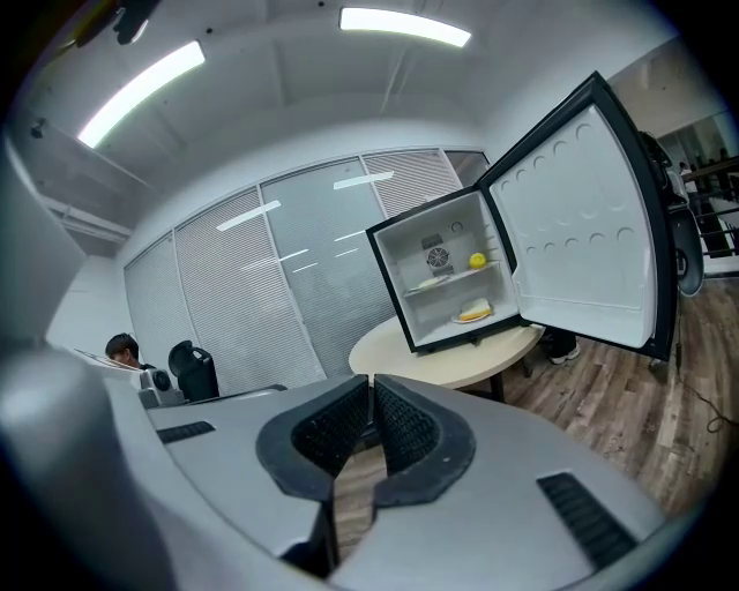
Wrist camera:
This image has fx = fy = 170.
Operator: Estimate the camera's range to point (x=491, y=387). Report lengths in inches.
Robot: approx. 34.4 in
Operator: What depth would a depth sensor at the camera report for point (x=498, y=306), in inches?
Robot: approx. 22.0 in
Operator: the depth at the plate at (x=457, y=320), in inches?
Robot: approx. 23.1 in
